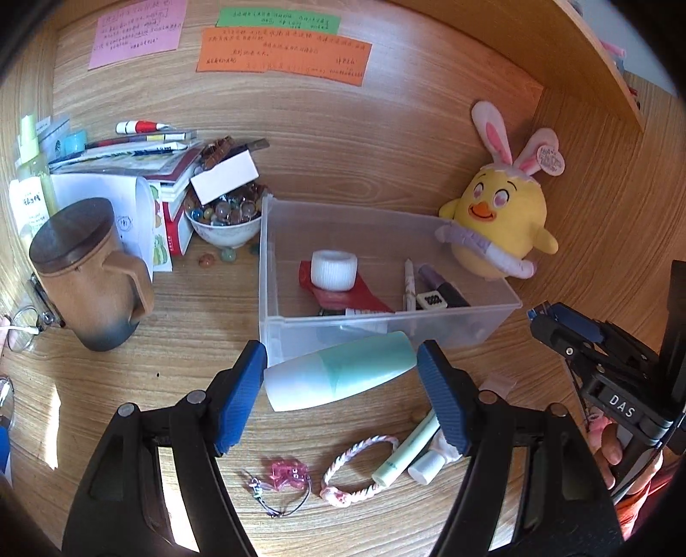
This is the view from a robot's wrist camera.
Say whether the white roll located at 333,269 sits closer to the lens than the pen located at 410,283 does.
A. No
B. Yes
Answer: B
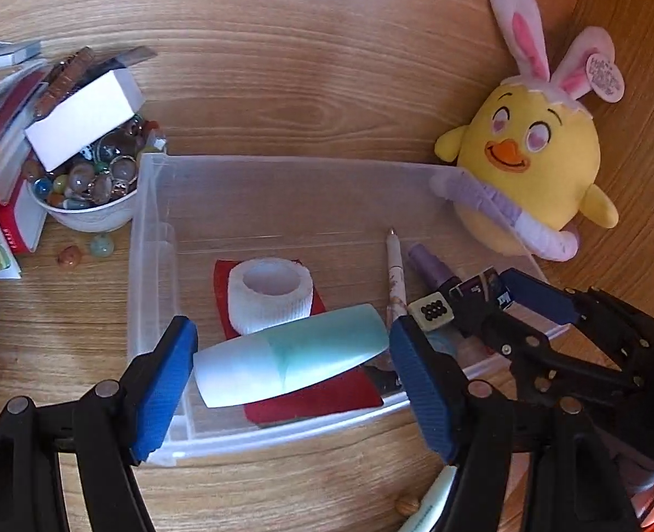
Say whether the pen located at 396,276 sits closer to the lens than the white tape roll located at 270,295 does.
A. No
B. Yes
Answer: A
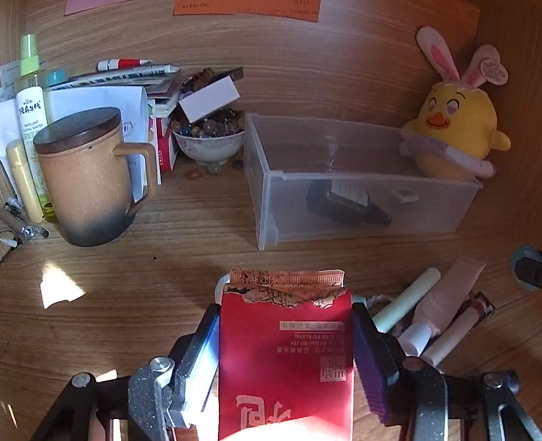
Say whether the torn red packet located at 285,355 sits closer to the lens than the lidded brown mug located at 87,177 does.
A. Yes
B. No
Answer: A
